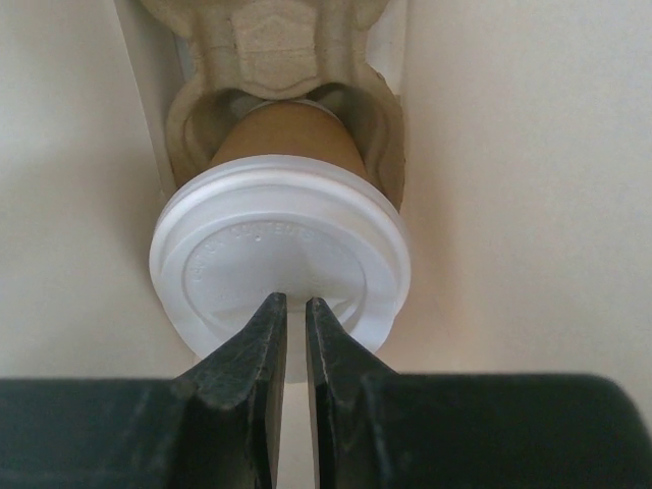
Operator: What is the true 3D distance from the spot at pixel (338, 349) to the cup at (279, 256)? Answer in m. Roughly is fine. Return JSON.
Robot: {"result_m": 0.06}
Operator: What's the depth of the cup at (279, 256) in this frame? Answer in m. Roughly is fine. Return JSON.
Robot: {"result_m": 0.15}
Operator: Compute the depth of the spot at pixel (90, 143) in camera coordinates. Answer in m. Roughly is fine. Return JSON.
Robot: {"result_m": 0.16}
